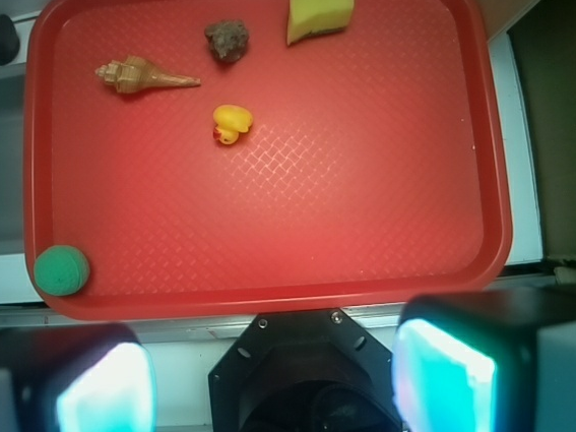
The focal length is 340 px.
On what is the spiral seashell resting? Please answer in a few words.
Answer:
On the red tray
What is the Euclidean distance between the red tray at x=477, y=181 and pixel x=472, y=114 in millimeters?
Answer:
61 mm
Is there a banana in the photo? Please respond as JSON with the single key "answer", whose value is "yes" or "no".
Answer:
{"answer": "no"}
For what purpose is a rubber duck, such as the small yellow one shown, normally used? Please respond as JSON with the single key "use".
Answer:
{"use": "playing, often as a bath toy"}
